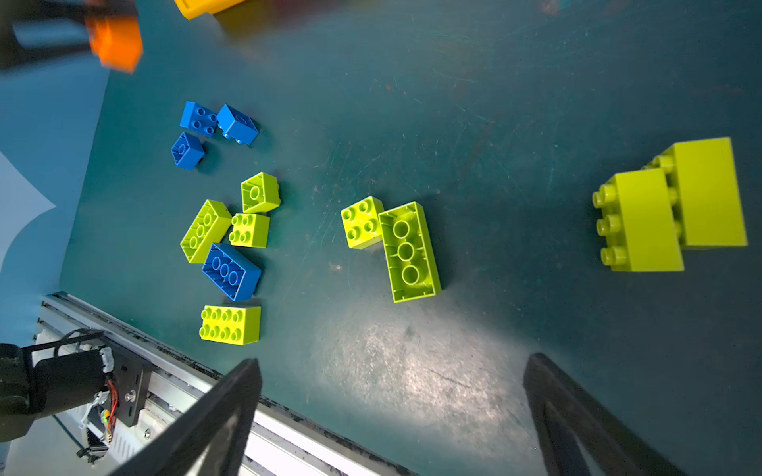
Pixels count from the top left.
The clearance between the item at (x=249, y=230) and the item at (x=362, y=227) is 4 inches.
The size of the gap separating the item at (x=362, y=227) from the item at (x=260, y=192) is 3 inches.
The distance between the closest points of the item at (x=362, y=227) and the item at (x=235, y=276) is 4 inches.
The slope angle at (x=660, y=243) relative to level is 2 degrees.
